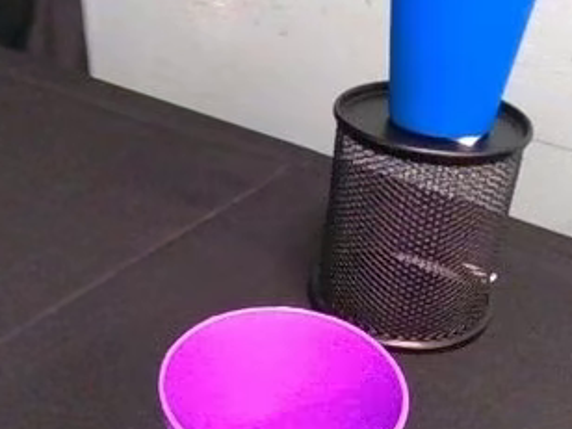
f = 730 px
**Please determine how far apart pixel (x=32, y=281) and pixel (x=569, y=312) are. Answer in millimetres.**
~267 millimetres

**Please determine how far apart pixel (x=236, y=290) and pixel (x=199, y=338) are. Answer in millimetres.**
~166 millimetres

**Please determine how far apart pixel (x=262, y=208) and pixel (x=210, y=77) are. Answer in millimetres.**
~531 millimetres

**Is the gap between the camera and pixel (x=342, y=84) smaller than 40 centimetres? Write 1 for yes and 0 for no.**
0

